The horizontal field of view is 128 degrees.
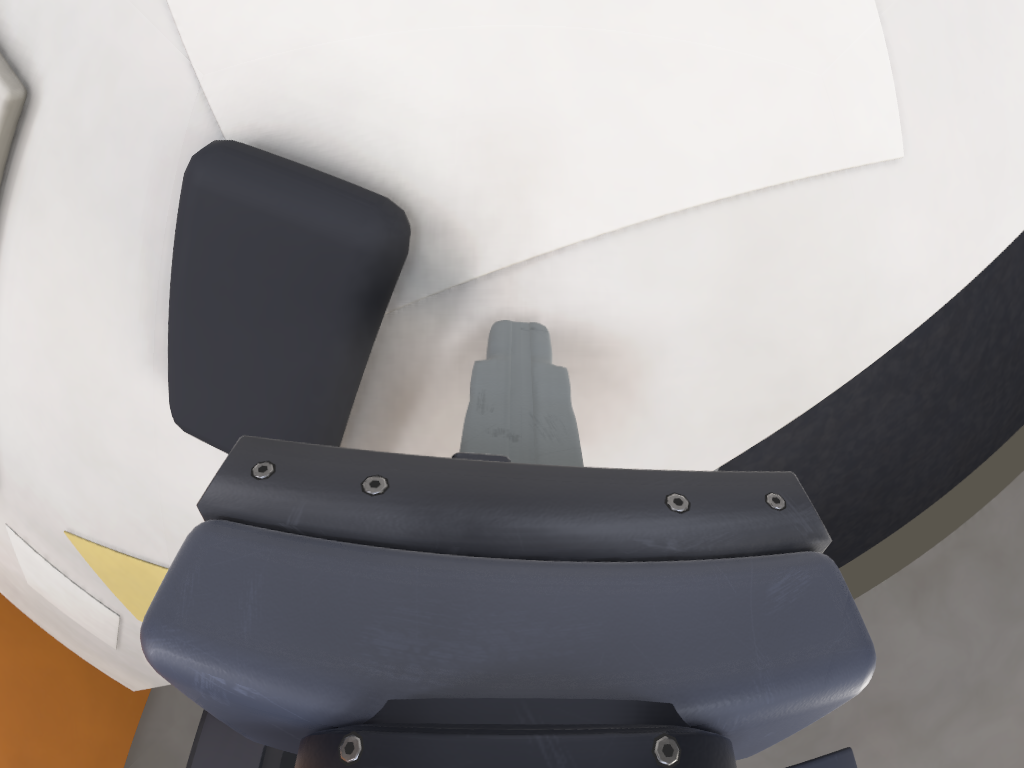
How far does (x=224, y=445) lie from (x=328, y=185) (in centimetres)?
12.5

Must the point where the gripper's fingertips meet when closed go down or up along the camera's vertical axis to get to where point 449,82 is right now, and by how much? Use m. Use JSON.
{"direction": "up", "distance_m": 0.085}

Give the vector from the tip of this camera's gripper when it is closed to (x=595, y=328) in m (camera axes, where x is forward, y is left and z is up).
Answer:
(0.016, -0.031, 0.009)

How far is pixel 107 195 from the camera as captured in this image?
13.9 centimetres

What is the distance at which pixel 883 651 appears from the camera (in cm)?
150.8

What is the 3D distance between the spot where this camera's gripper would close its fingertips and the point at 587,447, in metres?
0.074

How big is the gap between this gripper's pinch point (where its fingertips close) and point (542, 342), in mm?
20

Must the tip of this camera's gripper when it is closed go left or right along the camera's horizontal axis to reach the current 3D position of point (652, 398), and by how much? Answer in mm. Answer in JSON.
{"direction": "right", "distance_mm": 60}

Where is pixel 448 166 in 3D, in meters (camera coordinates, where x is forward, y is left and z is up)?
(0.142, 0.022, 0.074)

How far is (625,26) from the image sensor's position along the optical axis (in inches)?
4.49

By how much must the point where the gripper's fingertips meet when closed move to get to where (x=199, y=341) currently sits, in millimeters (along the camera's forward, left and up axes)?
(-17, 122, 3)

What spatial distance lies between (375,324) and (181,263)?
0.254ft

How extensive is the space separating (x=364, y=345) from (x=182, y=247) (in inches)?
3.06

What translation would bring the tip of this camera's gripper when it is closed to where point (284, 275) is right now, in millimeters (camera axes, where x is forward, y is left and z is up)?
(-31, 75, 21)

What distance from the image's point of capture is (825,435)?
1.169 meters

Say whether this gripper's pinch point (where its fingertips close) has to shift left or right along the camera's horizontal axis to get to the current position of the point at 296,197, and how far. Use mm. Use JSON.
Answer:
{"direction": "left", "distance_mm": 68}

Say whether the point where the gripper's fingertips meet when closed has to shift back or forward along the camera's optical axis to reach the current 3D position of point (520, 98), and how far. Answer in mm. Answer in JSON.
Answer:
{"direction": "back", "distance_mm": 34}

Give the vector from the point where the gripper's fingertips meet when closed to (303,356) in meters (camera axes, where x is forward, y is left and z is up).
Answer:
(-0.015, 0.075, -0.004)

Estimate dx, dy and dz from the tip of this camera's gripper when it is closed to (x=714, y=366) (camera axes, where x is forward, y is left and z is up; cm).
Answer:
(2.4, -8.7, -0.6)

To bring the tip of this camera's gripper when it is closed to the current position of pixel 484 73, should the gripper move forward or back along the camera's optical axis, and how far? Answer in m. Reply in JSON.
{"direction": "back", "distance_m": 0.039}
